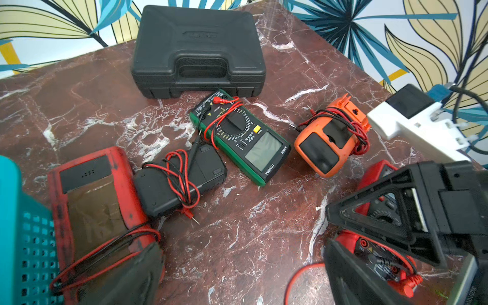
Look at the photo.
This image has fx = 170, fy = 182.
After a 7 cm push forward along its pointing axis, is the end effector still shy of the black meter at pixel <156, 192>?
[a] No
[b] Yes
b
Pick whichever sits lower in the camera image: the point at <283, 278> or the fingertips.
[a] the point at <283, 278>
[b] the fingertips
a
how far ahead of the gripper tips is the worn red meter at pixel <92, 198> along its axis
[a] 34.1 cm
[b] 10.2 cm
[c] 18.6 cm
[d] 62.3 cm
b
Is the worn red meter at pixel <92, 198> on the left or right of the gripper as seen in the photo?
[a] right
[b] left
b
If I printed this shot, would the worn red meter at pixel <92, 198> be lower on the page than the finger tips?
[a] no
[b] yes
a
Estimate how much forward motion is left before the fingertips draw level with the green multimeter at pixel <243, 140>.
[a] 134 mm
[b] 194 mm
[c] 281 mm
b
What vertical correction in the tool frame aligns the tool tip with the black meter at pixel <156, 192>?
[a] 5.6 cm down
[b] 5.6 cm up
a
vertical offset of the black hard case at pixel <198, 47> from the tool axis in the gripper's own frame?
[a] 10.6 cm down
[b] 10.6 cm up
b
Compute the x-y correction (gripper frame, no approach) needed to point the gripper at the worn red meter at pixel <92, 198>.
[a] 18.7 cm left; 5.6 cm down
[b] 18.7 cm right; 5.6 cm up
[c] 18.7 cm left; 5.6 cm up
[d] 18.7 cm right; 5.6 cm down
a
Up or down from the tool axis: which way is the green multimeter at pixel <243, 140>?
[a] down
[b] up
a
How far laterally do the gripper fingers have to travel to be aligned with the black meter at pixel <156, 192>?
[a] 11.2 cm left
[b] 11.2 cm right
a
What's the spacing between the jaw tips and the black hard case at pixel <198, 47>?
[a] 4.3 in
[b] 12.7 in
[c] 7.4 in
b
